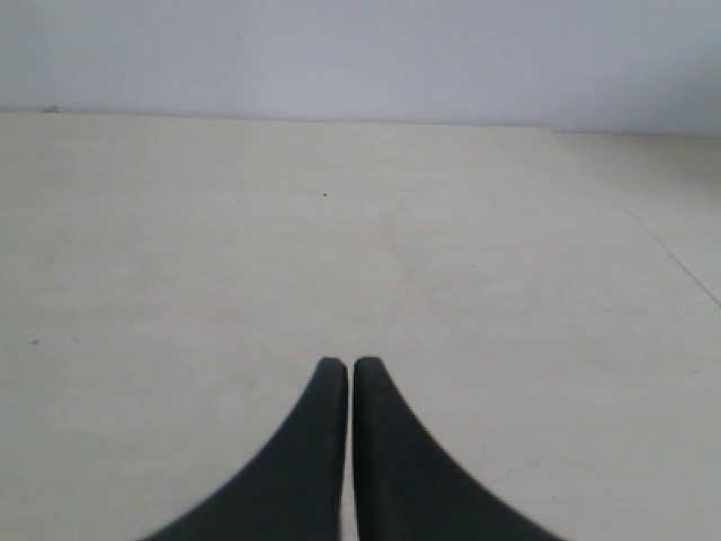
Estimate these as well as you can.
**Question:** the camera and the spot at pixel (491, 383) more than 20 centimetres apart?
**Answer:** Yes.

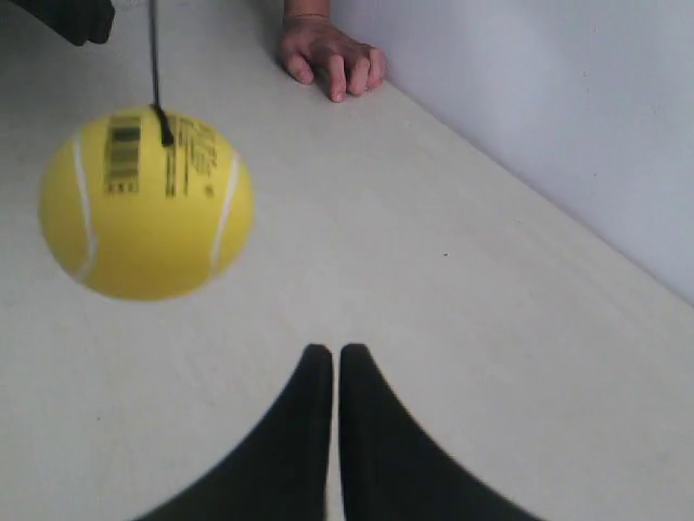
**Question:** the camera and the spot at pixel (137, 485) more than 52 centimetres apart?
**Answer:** No.

